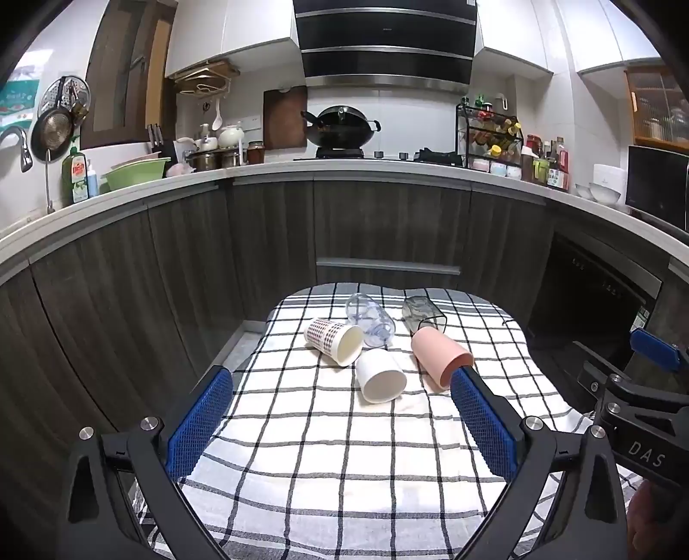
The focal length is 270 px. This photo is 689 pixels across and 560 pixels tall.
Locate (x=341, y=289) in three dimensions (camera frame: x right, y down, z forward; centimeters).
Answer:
(-0.3, -0.9, 71.3)

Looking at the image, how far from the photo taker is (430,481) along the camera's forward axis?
251 millimetres

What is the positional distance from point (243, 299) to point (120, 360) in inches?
28.90

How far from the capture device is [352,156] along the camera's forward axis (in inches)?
41.38

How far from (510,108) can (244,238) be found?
155.7 centimetres

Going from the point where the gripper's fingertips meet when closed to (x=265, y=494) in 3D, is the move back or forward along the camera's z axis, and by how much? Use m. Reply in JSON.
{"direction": "forward", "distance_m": 0.102}

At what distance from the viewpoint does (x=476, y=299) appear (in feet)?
2.165

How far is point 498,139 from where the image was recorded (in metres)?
1.043

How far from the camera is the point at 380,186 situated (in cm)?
90.0

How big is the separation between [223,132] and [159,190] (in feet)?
2.874

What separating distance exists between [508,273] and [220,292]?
1.222 m

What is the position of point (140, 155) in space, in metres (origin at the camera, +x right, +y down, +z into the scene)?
(-1.048, -0.713, 0.933)

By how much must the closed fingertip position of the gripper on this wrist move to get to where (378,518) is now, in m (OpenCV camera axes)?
(0.041, 0.219, 0.084)

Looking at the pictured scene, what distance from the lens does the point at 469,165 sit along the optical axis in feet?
3.571

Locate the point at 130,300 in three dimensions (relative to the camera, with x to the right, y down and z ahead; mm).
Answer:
(-574, 19, 549)

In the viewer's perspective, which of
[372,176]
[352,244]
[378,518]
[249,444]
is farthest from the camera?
[352,244]

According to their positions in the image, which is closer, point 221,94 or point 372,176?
point 372,176

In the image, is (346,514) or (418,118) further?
(418,118)

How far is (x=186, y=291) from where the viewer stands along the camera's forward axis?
810mm

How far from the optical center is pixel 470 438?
0.303 m

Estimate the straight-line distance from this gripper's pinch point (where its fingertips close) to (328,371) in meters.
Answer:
0.325

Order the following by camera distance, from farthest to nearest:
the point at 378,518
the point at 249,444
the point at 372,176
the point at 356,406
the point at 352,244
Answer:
1. the point at 352,244
2. the point at 372,176
3. the point at 356,406
4. the point at 249,444
5. the point at 378,518

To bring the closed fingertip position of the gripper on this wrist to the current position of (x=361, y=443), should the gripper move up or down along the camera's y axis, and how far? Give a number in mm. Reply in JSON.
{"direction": "down", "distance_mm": 164}

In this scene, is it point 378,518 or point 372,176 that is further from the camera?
point 372,176

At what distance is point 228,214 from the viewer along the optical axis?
3.365 ft

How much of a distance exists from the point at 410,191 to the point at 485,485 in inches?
35.53

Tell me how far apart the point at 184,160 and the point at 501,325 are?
1.713 metres
